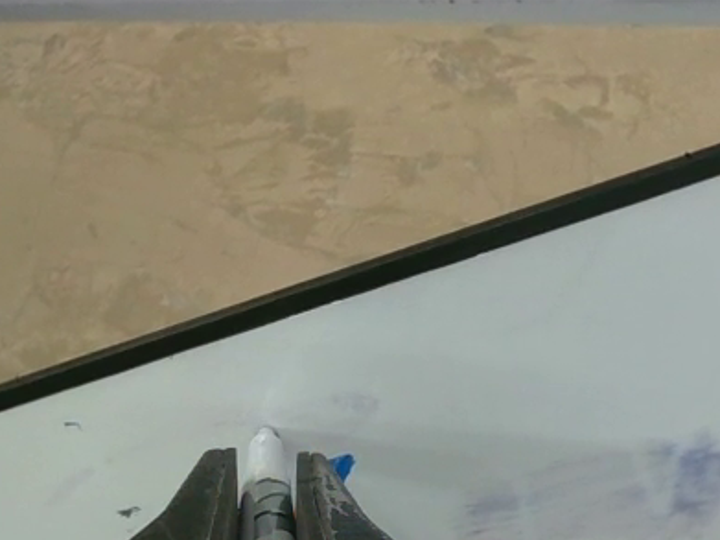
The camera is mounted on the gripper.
<question>For this image, is the camera closer to the spot at (505,529) or not, when compared with the spot at (168,0)? Reply YES or NO.</question>
<answer>YES</answer>
<question>Tell me how far into the scene the spot at (209,472) sits, measured from the camera. I need it in mm.</question>
<answer>124 millimeters</answer>
<question>Is the spot at (174,236) nearer the camera than the spot at (76,417) is? Reply YES or NO.</question>
<answer>NO</answer>
<question>Estimate how far from the lens the spot at (525,340) is. I need it in mm.</question>
<answer>171 millimeters</answer>
<question>Estimate the true distance between the spot at (525,340) and the spot at (387,480). I need it in mm.</question>
<answer>43 millimeters</answer>
<question>The spot at (387,480) — depth in mm?</question>
<answer>176 millimeters</answer>
<question>What's the as-the-crow-flies distance from the spot at (76,417) to the spot at (174,236) in mm?</question>
<answer>336 millimeters</answer>
